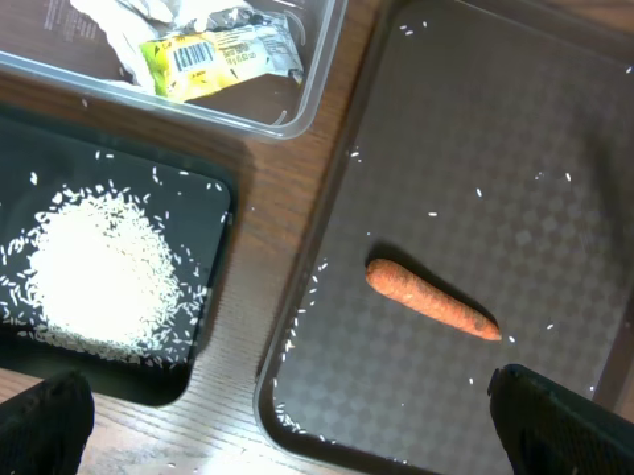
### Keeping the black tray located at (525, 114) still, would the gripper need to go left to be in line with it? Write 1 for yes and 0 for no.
0

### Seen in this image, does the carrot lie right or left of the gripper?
Right.

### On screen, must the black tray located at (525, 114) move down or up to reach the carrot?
Down.

